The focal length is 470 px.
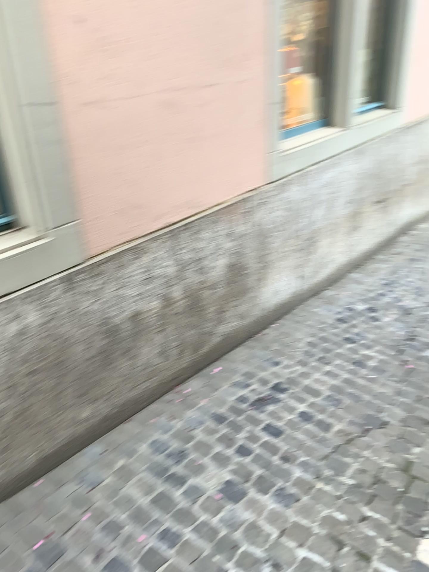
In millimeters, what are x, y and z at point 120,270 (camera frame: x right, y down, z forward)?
(-410, -41, 2088)

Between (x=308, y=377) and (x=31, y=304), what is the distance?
1604 millimetres

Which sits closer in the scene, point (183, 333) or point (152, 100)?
point (152, 100)

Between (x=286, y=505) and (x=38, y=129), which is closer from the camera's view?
(x=38, y=129)

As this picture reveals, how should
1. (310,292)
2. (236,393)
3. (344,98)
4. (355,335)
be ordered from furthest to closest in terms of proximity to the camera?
(310,292)
(344,98)
(355,335)
(236,393)

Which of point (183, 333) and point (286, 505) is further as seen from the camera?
point (183, 333)

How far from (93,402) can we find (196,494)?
1.98 ft

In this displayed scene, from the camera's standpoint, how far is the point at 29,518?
178 cm

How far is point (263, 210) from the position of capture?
2951 millimetres

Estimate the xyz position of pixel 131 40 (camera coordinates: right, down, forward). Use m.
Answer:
(-0.31, -0.90, 1.79)

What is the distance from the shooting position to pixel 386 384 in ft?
8.67

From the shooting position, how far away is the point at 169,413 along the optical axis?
93.2 inches

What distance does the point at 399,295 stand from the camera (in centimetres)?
369

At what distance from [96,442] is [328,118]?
2.73 m

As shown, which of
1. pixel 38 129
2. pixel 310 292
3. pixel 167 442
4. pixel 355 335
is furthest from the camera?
pixel 310 292

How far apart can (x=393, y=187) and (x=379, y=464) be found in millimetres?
2813

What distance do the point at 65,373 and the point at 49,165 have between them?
83 centimetres

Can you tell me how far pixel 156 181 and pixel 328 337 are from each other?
1615mm

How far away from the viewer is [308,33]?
10.7 ft

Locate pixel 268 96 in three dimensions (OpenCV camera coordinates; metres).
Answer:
(0.30, -1.02, 2.63)

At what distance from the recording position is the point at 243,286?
9.55ft

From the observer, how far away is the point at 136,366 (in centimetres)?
231

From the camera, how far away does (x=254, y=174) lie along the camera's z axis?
2.71 meters
